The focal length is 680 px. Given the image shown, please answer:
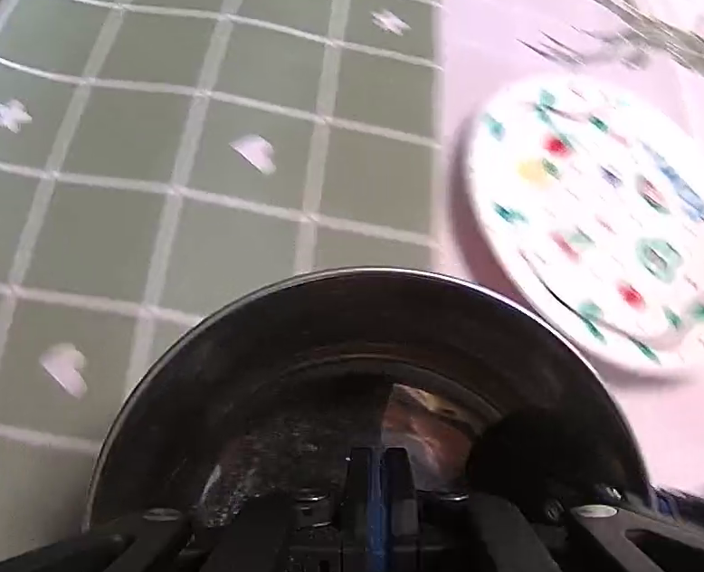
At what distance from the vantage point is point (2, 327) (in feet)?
0.688

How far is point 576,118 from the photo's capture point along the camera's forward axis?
304mm

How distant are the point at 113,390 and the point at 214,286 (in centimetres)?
5.1

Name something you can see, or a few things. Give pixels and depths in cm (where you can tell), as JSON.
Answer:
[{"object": "steel bowl", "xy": [363, 325]}, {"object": "green checked table", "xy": [200, 61], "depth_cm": 27.5}]

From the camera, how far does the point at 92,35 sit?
0.269 metres

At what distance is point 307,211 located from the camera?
0.257 meters

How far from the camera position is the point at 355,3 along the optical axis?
31.2 centimetres

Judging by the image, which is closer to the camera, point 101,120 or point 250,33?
point 101,120

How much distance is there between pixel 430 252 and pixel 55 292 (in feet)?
0.461

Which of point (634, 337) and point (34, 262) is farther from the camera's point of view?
point (634, 337)

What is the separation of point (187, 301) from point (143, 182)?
2.04 inches

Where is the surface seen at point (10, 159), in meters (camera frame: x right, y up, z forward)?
(-0.133, 0.049, 0.236)

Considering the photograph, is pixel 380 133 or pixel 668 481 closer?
pixel 668 481

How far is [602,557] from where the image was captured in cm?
8.1

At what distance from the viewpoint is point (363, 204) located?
26.3 cm

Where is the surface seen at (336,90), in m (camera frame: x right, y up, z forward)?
(-0.007, 0.085, 0.285)

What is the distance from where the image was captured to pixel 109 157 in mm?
246

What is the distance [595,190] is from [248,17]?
0.581ft
